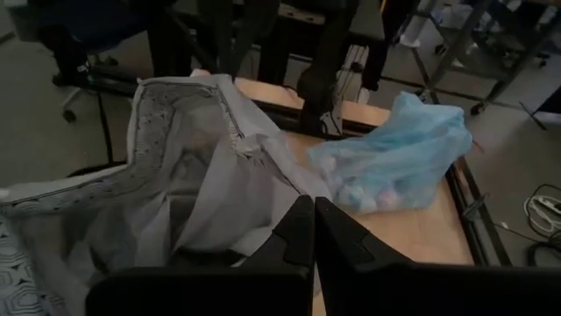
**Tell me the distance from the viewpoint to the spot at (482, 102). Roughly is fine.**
I'd say 2.05 m.

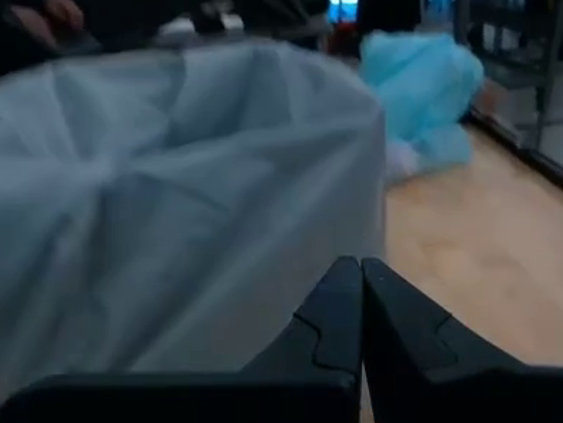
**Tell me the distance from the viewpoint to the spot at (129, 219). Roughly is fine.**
I'd say 0.15 m.

